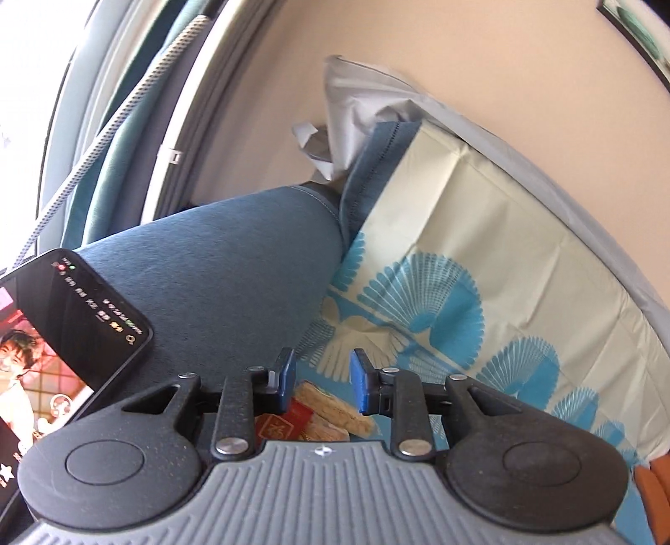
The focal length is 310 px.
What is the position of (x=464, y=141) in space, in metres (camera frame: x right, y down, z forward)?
(0.284, -0.288, 0.552)

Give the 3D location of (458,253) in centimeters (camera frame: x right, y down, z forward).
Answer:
(24.4, -5.0, 54.0)

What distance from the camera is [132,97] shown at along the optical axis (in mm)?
374

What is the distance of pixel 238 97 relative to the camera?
0.737 m

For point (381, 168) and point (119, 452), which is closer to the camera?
point (119, 452)

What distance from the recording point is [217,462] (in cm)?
5.5

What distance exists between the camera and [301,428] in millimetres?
296

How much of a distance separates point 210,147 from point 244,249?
689 millimetres

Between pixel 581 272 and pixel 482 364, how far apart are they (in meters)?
0.347

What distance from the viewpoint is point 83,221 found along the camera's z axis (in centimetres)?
59.0

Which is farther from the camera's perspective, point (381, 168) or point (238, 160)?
point (238, 160)

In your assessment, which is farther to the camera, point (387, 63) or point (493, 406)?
point (387, 63)

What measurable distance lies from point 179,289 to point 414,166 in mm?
497

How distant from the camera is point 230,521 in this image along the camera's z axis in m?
0.039

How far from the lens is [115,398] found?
107mm

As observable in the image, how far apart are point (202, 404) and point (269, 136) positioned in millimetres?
808

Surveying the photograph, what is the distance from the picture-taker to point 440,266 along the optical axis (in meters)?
0.533

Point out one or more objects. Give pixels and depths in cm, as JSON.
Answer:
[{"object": "lit phone", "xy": [63, 336], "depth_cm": 9.9}]
